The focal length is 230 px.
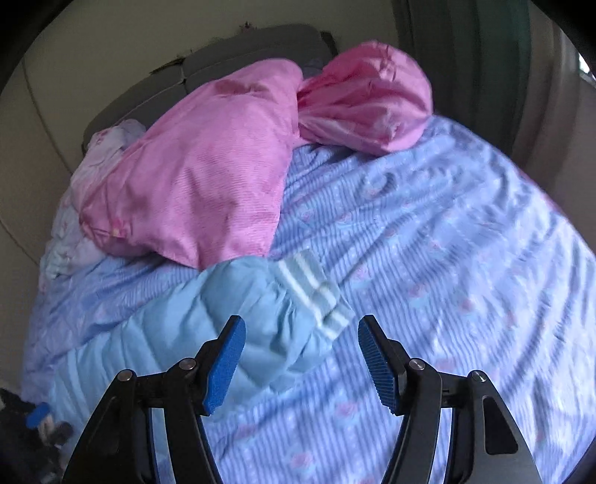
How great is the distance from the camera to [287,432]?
16.4 cm

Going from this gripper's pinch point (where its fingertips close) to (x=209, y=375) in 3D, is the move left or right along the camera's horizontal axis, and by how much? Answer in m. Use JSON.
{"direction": "left", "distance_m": 0.033}

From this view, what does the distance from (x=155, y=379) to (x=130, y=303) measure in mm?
269

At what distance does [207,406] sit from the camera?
0.06 meters

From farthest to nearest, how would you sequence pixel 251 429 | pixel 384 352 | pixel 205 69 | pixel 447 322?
pixel 205 69
pixel 447 322
pixel 251 429
pixel 384 352

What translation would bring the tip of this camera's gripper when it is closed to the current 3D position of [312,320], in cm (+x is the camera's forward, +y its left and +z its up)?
(6.1, -0.8, -2.0)

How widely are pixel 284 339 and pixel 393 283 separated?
0.13 m

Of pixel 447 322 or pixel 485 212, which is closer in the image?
pixel 447 322

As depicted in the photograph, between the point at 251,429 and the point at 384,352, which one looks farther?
the point at 251,429

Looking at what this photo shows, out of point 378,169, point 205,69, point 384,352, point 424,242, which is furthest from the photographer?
point 205,69

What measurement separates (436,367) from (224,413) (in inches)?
8.01

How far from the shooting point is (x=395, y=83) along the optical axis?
0.27 metres

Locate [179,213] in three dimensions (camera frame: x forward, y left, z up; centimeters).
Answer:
(25.1, 15.1, 5.1)

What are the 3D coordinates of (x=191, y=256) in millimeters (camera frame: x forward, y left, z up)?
(261, 137, -2)

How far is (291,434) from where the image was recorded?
16.2cm

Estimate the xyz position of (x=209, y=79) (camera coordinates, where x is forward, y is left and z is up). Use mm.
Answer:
(956, 541, 1026)

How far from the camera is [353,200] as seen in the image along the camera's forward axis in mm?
295

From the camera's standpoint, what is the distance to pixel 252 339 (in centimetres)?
17.8

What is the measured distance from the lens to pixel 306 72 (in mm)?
944

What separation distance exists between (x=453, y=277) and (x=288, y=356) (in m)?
0.19

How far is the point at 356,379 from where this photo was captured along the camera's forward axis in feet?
0.60

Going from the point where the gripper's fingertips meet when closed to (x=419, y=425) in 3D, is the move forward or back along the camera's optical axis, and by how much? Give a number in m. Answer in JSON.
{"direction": "back", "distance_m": 0.089}

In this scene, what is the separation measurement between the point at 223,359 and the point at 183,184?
24.1cm

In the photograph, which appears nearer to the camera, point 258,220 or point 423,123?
point 258,220

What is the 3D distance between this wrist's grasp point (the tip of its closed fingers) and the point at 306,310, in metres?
0.07

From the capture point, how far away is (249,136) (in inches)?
10.45

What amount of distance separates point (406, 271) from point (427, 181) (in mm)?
165
